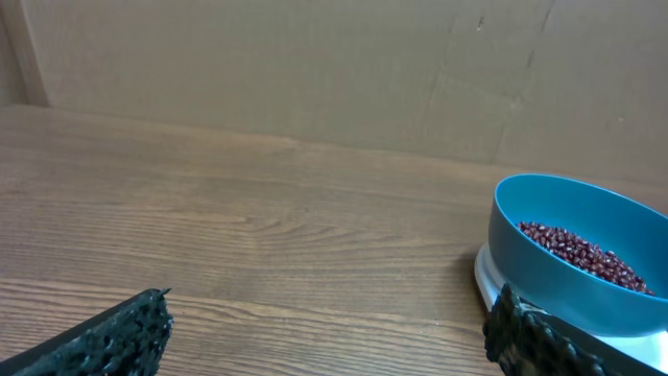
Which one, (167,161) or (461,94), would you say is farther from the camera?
(461,94)

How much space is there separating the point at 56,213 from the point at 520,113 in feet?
2.229

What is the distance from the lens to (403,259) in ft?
1.210

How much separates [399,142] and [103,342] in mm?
585

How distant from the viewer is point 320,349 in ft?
0.869

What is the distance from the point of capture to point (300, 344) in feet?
0.873

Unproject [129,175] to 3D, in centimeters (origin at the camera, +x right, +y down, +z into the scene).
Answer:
(-26.7, -1.8, 43.9)

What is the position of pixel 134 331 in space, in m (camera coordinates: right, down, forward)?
(-0.048, 0.034, 0.080)

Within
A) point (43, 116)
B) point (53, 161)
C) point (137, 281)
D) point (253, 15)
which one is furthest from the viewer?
point (43, 116)

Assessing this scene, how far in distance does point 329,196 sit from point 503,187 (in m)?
0.214

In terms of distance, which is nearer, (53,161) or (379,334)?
(379,334)

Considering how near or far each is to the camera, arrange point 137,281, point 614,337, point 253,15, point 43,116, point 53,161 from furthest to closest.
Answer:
point 43,116
point 253,15
point 53,161
point 137,281
point 614,337

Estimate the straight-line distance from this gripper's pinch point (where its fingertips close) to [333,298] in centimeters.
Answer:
22.5

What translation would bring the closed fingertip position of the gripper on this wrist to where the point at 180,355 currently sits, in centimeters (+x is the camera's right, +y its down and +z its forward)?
(-11.2, 8.8, 15.0)

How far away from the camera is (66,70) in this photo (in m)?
0.567

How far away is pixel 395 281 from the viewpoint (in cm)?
33.8

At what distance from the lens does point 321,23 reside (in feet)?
1.724

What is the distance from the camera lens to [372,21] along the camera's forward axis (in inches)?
20.58

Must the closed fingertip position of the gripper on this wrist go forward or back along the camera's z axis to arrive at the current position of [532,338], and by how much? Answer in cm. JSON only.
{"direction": "back", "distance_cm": 1.7}

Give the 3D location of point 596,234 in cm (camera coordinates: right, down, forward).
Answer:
(27.1, 4.7, 34.7)

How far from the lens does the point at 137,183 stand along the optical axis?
0.427m

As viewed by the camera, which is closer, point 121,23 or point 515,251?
point 515,251

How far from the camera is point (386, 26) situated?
0.526m

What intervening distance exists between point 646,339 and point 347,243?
276mm

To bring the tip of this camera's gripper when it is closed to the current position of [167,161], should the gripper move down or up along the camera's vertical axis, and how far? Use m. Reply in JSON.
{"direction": "up", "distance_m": 0.074}

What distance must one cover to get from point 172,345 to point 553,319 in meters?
0.260

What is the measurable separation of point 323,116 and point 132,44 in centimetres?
33.0
